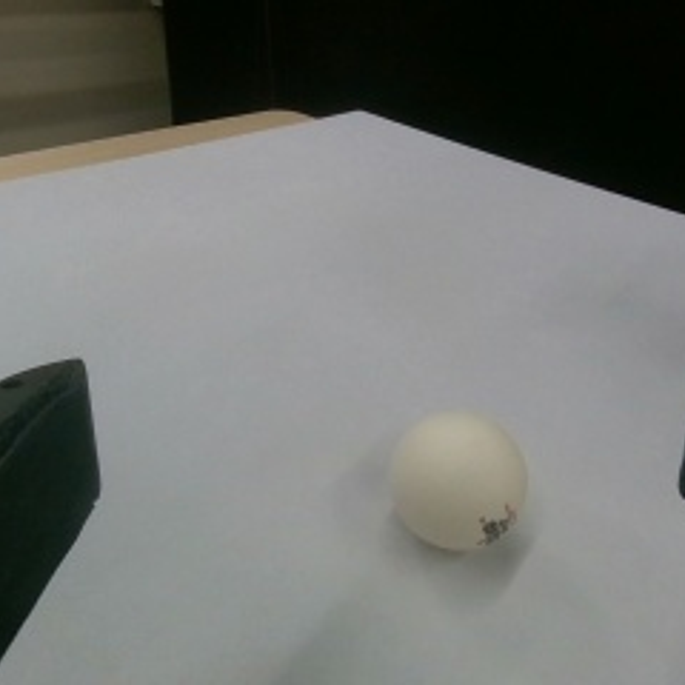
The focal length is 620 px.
1. Depth to the ball seen at (460, 480), please.
6.5in
2. width of the ball seen at (460, 480)?
1.5in
